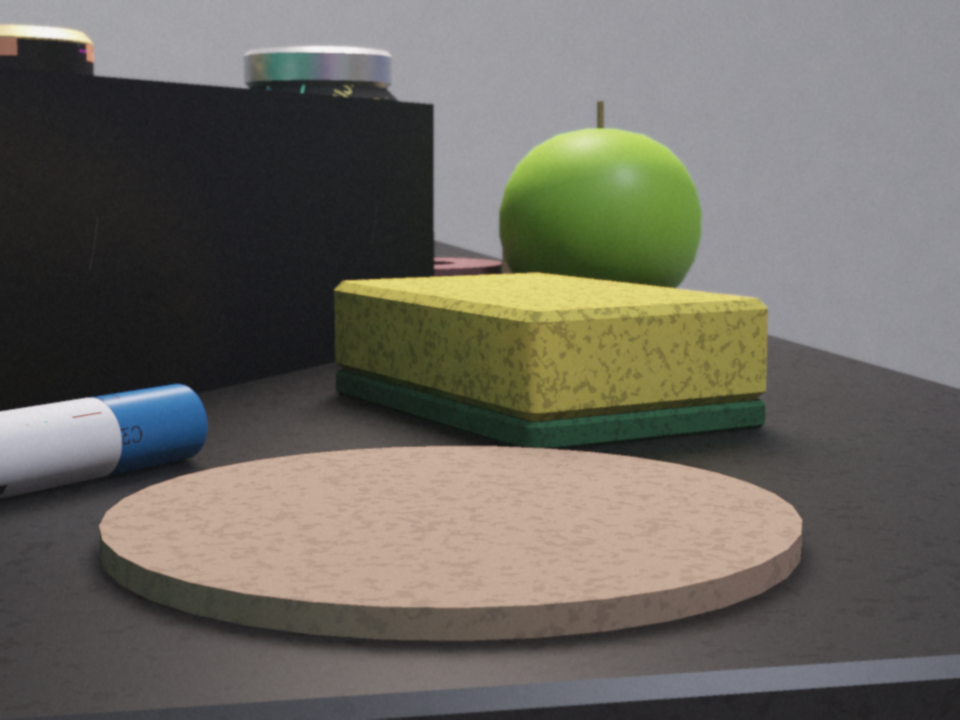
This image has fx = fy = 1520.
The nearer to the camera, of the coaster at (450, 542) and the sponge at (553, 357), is the coaster.
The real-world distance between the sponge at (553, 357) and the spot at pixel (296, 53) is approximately 348 mm.
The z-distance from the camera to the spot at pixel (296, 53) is 606 mm.
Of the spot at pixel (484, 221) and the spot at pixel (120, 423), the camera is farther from the spot at pixel (484, 221).
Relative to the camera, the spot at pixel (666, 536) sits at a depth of 211 mm.
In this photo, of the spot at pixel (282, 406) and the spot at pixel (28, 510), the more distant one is the spot at pixel (282, 406).
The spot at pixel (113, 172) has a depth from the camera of 338 mm.
